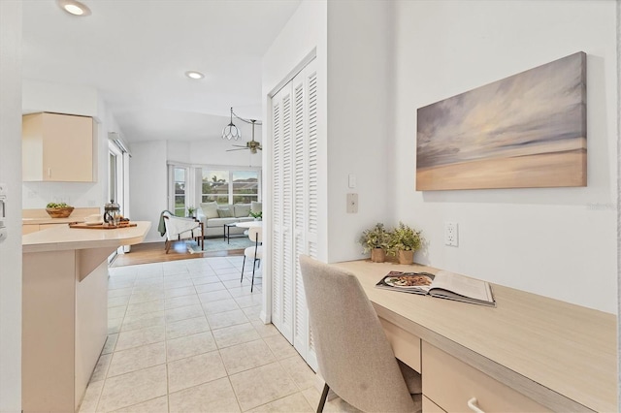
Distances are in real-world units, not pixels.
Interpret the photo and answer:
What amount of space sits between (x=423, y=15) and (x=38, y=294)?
253cm

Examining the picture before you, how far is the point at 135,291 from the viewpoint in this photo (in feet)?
11.4

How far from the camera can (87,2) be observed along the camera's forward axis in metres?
1.98

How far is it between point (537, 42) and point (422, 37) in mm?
634

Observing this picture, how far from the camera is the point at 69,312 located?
59.7 inches

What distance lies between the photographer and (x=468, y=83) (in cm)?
137

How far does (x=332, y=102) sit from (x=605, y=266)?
4.40 feet

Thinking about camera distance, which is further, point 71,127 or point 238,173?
point 238,173

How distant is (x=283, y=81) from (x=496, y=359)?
2.14 meters

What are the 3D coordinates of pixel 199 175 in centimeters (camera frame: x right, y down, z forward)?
(-314, -86, 805)

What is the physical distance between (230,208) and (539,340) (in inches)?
317

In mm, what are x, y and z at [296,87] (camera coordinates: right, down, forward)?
(-101, -852, 2041)

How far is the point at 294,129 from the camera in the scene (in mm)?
2068

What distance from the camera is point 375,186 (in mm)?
1768

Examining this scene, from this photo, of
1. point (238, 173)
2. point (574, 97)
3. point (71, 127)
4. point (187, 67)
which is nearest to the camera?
point (574, 97)

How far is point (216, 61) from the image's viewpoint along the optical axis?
9.20ft

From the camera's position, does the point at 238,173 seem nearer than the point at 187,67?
No

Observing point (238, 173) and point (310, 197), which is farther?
point (238, 173)

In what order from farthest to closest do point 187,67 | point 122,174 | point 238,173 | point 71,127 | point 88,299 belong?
1. point 238,173
2. point 122,174
3. point 71,127
4. point 187,67
5. point 88,299

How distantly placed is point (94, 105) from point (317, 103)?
3479mm

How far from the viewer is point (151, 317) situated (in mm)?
2752

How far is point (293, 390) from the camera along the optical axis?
1.71m

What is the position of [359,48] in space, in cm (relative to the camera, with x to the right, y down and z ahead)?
(29, -93, 169)
